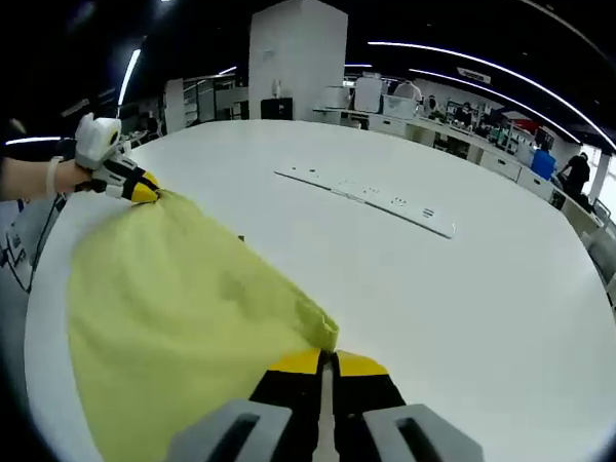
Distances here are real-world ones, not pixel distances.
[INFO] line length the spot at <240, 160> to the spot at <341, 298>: 0.389 metres.
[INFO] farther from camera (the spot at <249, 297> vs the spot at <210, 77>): The spot at <210, 77>.
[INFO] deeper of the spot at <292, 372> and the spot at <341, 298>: The spot at <341, 298>.
